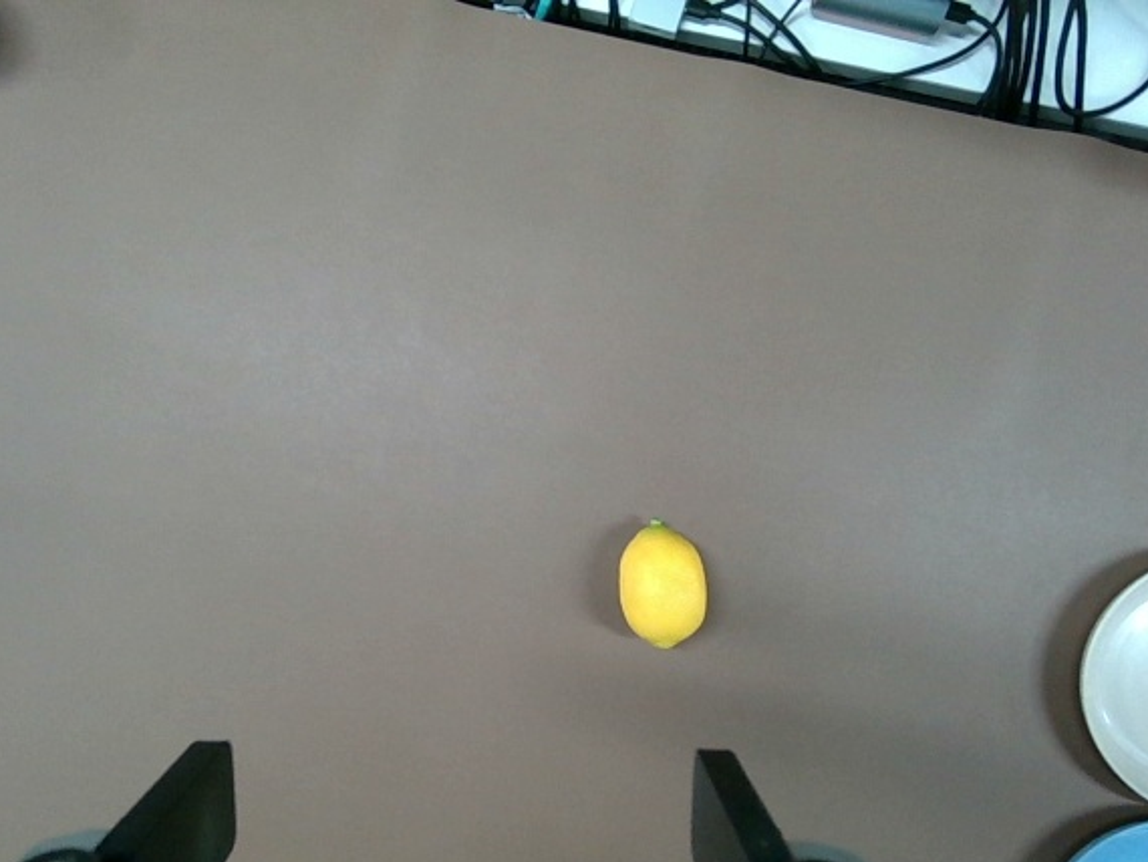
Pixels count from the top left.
<question>Quick one: is the lemon under 80mm wide? Return JSON.</question>
<answer>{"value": true}</answer>
<question>How much distance separates the camera from the lemon (mm)? Return JSON.</question>
<answer>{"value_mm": 553}</answer>
<question>Please estimate how far the lemon at (661, 568) lies from the plate at (1118, 653). Report lengths in mm. Return JSON.</question>
<answer>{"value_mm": 356}</answer>
<question>Estimate the physical length of the lemon from the picture. Report lengths in mm. Return JSON.</question>
<answer>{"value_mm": 89}</answer>
<question>From where this photo was taken, how far away is the plate at (1118, 653) (mm)? Return JSON.</question>
<answer>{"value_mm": 579}</answer>
